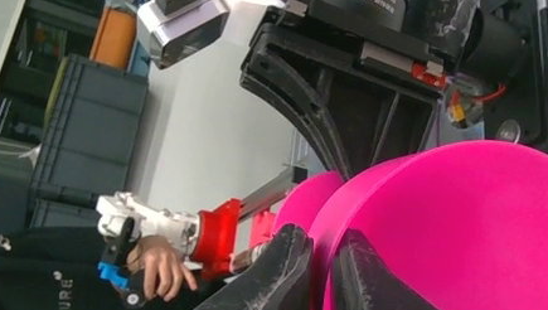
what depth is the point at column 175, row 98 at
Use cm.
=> 238 cm
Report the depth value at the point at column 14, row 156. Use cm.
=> 235 cm
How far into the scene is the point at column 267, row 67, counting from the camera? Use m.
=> 0.28 m
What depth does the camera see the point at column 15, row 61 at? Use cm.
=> 262 cm
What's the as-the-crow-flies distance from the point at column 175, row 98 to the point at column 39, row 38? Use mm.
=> 887 mm
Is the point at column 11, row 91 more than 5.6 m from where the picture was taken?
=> no
